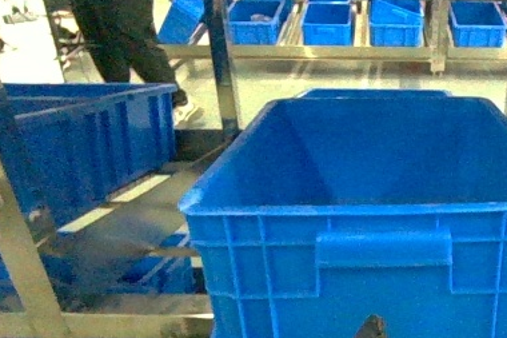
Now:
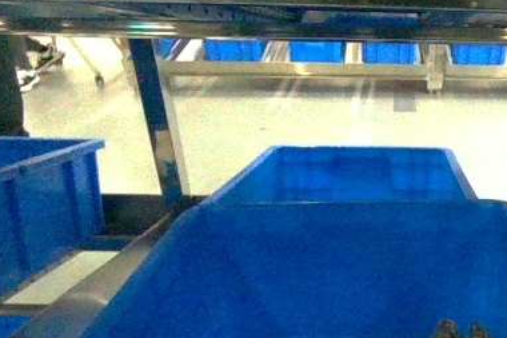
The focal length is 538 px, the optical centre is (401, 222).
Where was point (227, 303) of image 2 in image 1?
[295, 167]
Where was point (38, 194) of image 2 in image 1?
[136, 118]
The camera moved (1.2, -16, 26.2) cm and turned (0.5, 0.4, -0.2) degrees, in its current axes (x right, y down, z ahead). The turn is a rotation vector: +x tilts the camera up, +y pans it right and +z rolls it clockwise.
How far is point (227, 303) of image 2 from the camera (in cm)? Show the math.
In image 1: (295, 167)
Lens distortion: small
Corrected for the turn = (295, 167) rotated by (-0.5, -0.4, 0.2) degrees = (291, 171)
Parallax in y = 171 - 303 = -132 px
Pixels from centre = 171 - 222 = -51 px
Depth = (focal length * move down - pixels from centre * move ahead) / parallax = (538 * (-16) - (-51) * 26.2) / (-132) = (-8608 - (-1336.2)) / (-132) = -7271.8 / (-132) = 55.1 cm
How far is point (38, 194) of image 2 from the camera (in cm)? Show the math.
In image 1: (136, 118)
Lens distortion: small
Corrected for the turn = (136, 118) rotated by (-0.5, -0.4, 0.2) degrees = (132, 122)
Parallax in x = 132 - 38 = 94 px
Pixels from centre = 132 - 401 = -269 px
Depth = (focal length * move right - pixels from centre * move ahead) / parallax = (538 * 1.2 - (-269) * 26.2) / 94 = (645.6 - (-7047.8)) / 94 = 7693.4 / 94 = 81.8 cm
